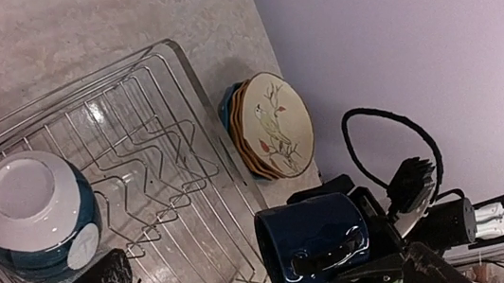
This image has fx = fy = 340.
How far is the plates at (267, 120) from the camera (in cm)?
62.0
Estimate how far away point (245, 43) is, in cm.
73.3
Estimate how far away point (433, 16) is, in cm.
69.6
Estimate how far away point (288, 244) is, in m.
0.258
